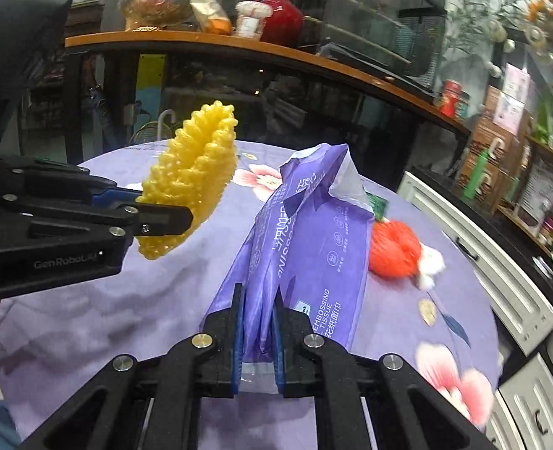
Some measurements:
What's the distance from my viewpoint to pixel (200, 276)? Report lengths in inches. 9.6 in
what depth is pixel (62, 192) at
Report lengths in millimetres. 115 mm
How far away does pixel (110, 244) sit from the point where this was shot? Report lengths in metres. 0.083 m
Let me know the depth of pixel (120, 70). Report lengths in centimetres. 74.4 cm
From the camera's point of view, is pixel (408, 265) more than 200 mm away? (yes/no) yes
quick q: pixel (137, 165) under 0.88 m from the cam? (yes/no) yes
